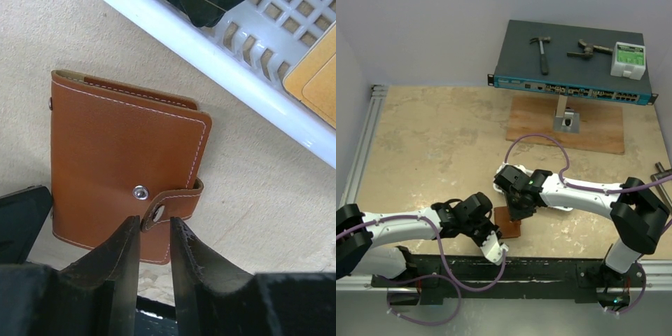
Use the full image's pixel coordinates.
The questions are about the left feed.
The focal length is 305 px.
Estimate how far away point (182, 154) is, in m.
0.148
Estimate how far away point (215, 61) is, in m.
0.100
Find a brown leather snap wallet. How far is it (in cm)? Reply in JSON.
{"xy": [126, 171], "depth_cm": 15.8}
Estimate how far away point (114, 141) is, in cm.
15.0
